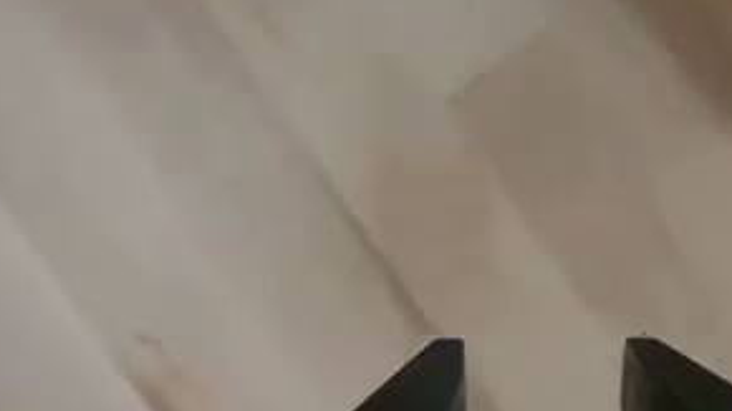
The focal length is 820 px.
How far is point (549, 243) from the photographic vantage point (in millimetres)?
272

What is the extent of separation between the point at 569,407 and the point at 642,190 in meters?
0.08

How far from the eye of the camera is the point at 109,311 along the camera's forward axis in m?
0.28

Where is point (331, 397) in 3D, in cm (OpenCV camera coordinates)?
(-1.0, 6.5, 27.9)

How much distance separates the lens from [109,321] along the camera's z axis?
284mm

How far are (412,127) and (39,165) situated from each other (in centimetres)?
12.3

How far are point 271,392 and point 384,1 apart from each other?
136 mm

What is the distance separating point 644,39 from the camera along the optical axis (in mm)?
268

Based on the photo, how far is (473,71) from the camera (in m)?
0.27

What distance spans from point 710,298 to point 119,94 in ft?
0.69

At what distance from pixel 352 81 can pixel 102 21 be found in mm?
83

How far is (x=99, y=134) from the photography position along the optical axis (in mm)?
283

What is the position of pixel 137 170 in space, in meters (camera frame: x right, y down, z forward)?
(-0.073, -0.011, 0.282)

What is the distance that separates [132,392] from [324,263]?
0.08 m

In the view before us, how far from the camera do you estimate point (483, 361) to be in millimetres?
275

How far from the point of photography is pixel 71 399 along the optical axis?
0.28 m

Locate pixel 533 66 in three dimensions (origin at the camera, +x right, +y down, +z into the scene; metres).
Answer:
(0.057, -0.046, 0.271)

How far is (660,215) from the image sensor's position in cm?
26.9
